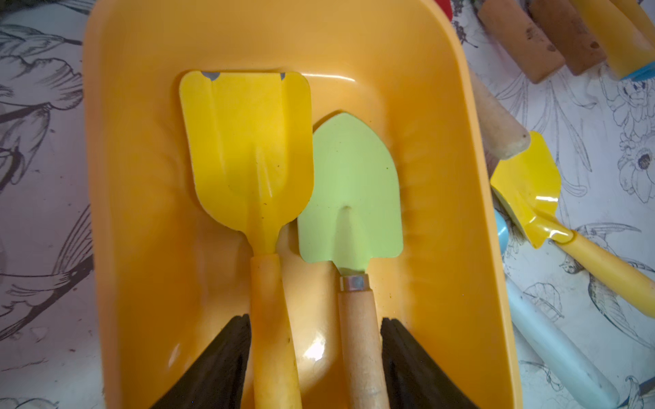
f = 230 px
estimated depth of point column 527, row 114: 212 millimetres
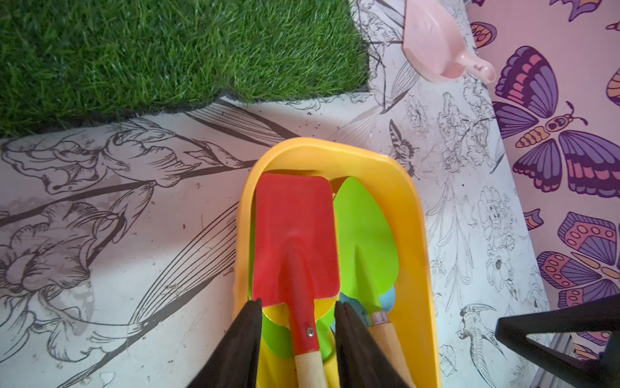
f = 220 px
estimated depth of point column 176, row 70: 148 millimetres
